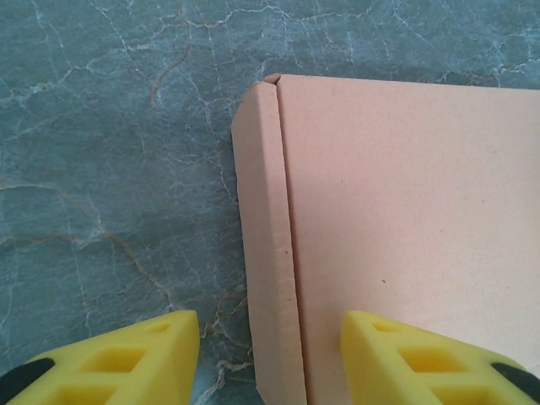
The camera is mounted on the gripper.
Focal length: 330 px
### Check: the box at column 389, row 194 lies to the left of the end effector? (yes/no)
No

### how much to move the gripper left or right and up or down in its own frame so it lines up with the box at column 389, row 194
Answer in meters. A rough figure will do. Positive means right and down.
0.04, -0.03

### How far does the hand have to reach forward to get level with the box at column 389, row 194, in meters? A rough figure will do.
0.03

